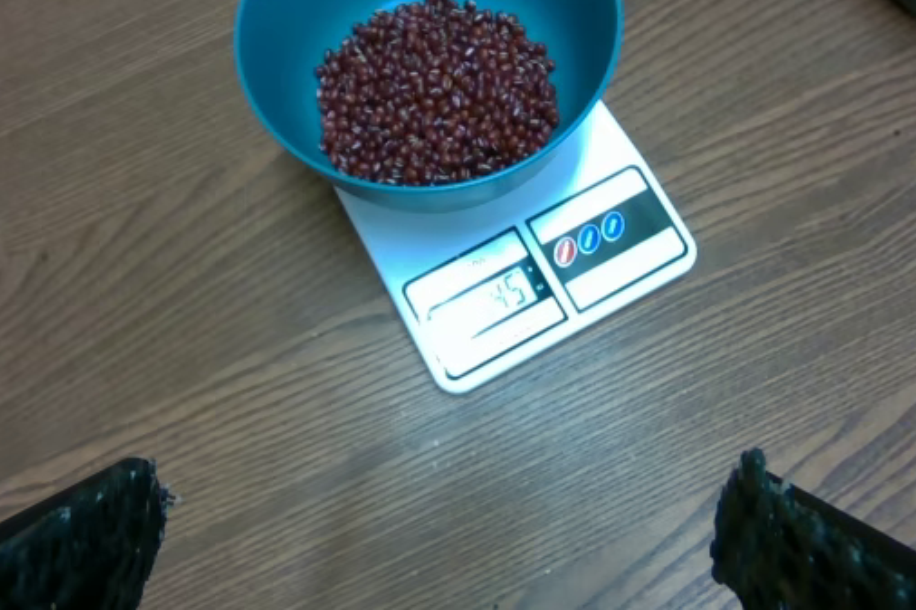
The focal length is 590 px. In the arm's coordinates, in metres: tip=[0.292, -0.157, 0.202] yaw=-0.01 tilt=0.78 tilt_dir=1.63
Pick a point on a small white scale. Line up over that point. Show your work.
Small white scale: at (505, 272)
Spot straight below the gripper: (473, 484)
Error right in the picture ≈ 0.018 m
Error up in the picture ≈ 0.103 m
Picture right, in the arm's axes = (cos(yaw), sin(yaw)) = (cos(-0.01), sin(-0.01)) = (1.000, -0.010)
Picture up, in the arm's axes = (-sin(yaw), cos(yaw)) = (0.010, 1.000)
Move = error right * picture right + error up * picture up = 0.018 * (1.000, -0.010) + 0.103 * (0.010, 1.000) = (0.019, 0.103) m
Target = tip + move = (0.292, -0.157) + (0.019, 0.103) = (0.311, -0.054) m
Length of the move = sqrt(0.019^2 + 0.103^2) = 0.105 m
Lined up to begin with (within 0.02 m)? 0.105 >= 0.02, so no
